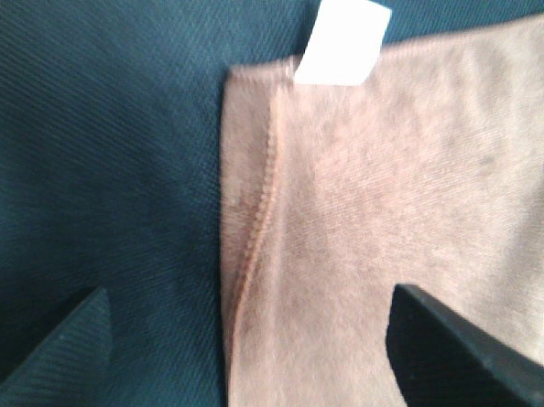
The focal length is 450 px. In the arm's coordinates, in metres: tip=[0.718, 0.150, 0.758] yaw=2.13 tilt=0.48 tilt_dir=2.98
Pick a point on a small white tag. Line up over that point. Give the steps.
Small white tag: at (341, 55)
Where the gripper would land: (220, 296)
Gap right in the picture: about 0.046 m
Gap up in the picture: about 0.085 m
Picture right, in the arm's axes = (cos(yaw), sin(yaw)) = (cos(2.13), sin(2.13)) = (-0.531, 0.848)
Picture up, in the arm's axes = (-sin(yaw), cos(yaw)) = (-0.848, -0.531)
Move = gap right * picture right + gap up * picture up = 0.046 * (-0.531, 0.848) + 0.085 * (-0.848, -0.531) = (-0.097, -0.006) m
Target = tip + move = (0.718, 0.150) + (-0.097, -0.006) = (0.621, 0.144) m
Distance to move = sqrt((-0.097)^2 + (-0.006)^2) = 0.097 m
Lined up to begin with (within 0.02 m)? 0.097 >= 0.02, so no
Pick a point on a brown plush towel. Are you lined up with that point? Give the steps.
Brown plush towel: at (400, 177)
Where the gripper would land: (220, 296)
Gap right in the picture: about 0.075 m
Gap up in the picture: about 0.040 m
Picture right, in the arm's axes = (cos(yaw), sin(yaw)) = (cos(2.13), sin(2.13)) = (-0.531, 0.848)
Picture up, in the arm's axes = (-sin(yaw), cos(yaw)) = (-0.848, -0.531)
Move = gap right * picture right + gap up * picture up = 0.075 * (-0.531, 0.848) + 0.040 * (-0.848, -0.531) = (-0.074, 0.042) m
Target = tip + move = (0.718, 0.150) + (-0.074, 0.042) = (0.644, 0.192) m
Distance to move = sqrt((-0.074)^2 + 0.042^2) = 0.085 m
Lined up (within 0.02 m)? 0.085 >= 0.02, so no
